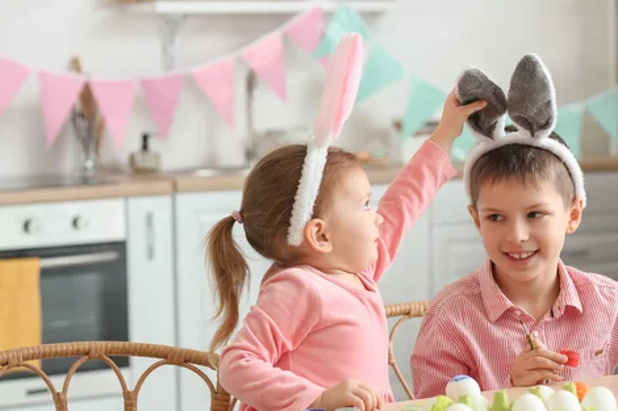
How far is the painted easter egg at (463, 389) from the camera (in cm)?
271.4
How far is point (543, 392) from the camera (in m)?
2.598
